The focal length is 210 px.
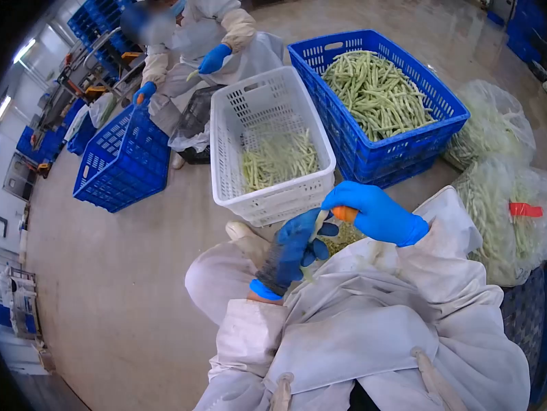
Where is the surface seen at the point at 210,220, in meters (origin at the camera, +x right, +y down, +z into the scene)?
(-0.316, 0.075, 1.025)

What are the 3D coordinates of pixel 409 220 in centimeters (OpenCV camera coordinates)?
(18.5, 1.8, 24.6)

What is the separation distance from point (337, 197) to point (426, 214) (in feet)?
0.856

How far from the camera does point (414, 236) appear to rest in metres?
0.236

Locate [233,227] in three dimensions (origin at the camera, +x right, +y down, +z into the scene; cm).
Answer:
(-17.5, 9.6, 91.1)

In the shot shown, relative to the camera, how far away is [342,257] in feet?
2.045

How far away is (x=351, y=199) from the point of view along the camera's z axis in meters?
0.276

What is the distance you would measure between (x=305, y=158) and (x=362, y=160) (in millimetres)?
392

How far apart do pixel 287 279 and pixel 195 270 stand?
27.1 cm

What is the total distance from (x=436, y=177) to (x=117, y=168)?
5.723 ft

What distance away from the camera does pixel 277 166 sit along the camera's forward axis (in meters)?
1.015

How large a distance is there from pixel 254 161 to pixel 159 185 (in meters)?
0.677

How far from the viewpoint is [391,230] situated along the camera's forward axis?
0.255 meters

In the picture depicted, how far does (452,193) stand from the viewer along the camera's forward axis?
34.8 centimetres

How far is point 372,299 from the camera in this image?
14.19 inches

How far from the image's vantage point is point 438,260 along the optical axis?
20.6cm

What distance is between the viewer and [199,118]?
119.1cm
